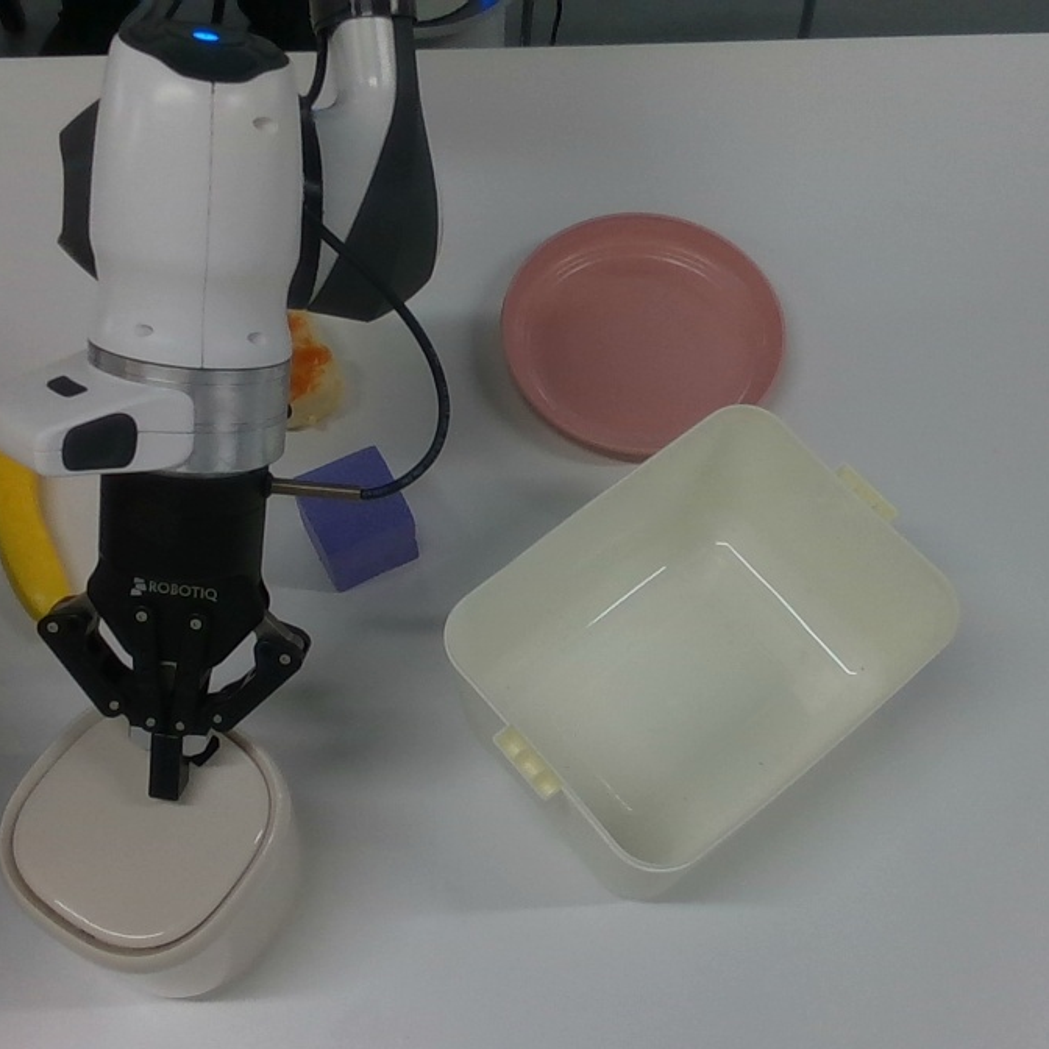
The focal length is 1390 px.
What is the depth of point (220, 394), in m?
0.59
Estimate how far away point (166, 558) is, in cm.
62.2
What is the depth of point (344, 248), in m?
0.67
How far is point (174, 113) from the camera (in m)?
0.55
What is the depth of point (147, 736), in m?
0.69
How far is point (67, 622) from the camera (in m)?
0.67
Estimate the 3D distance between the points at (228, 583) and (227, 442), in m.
0.07
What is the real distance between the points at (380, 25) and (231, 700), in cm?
33.4
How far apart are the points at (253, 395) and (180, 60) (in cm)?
13.8
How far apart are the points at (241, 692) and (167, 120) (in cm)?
26.6
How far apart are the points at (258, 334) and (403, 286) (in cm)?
12.4
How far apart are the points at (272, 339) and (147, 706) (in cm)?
19.6
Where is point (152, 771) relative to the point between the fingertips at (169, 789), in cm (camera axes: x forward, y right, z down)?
-1.6, -0.5, -1.1
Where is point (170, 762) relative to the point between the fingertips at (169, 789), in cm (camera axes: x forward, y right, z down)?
-1.8, 0.5, -1.6
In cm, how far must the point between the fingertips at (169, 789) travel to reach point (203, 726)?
4.6
